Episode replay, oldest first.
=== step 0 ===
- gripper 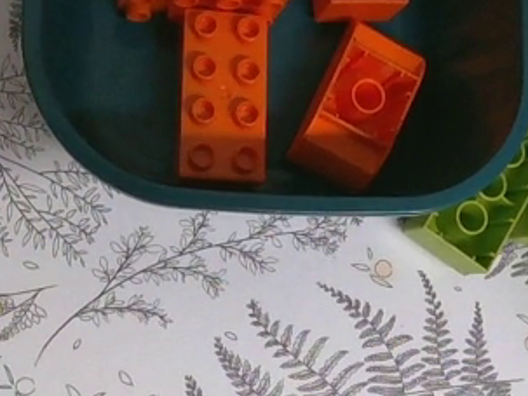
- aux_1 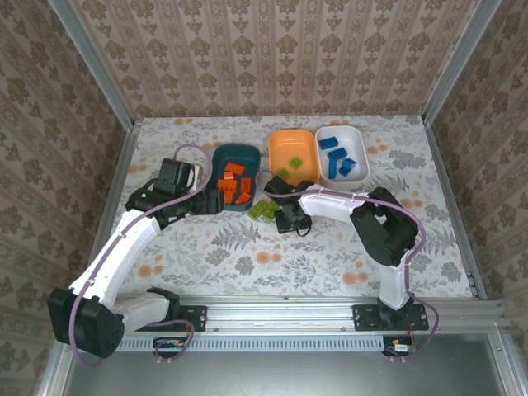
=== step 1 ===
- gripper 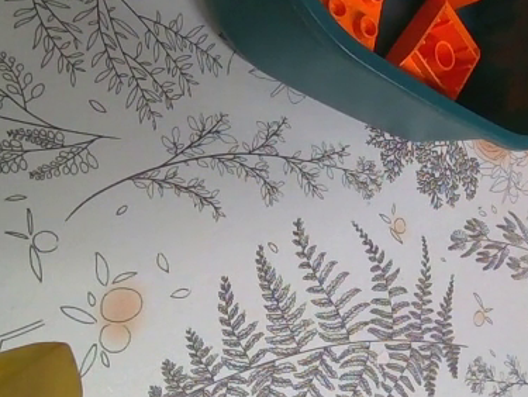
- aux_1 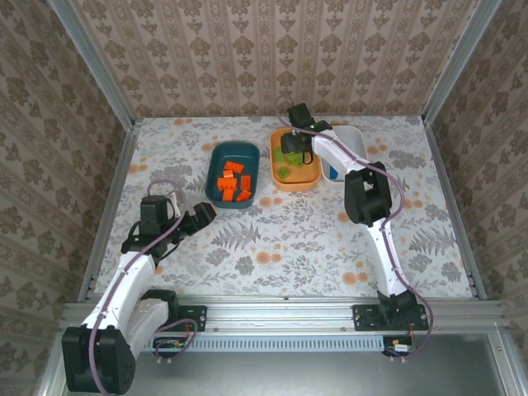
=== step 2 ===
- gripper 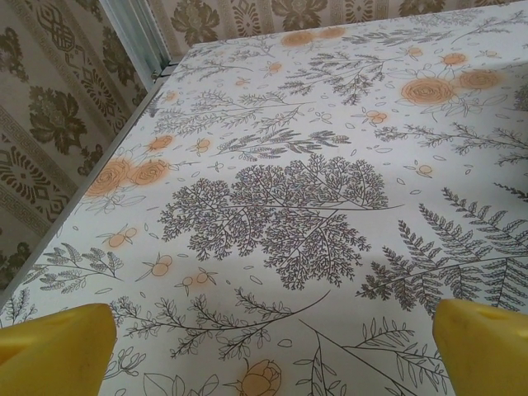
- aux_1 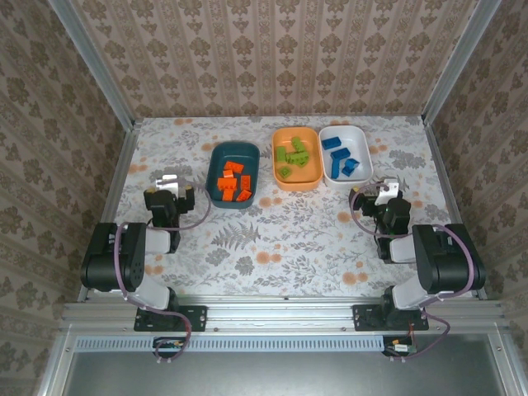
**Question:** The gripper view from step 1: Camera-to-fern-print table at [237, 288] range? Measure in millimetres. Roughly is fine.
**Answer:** 203

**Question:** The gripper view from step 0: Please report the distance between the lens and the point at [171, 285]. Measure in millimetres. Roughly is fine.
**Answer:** 256

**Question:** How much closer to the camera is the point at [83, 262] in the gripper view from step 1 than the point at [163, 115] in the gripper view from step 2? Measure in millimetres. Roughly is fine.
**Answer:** 150

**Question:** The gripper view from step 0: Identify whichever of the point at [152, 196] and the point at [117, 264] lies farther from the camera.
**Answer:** point at [117, 264]

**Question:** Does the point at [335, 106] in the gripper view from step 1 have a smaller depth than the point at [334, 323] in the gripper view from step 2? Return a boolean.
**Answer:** false

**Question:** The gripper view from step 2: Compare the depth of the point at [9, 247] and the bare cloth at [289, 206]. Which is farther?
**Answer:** point at [9, 247]

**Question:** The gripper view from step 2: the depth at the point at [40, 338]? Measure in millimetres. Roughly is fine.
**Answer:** 70

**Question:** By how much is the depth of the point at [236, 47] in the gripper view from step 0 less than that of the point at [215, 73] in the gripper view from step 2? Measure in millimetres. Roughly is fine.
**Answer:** 115

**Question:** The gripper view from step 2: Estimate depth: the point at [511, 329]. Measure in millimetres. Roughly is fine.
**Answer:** 71

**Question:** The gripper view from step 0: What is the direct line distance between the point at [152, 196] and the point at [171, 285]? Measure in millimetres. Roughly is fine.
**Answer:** 72

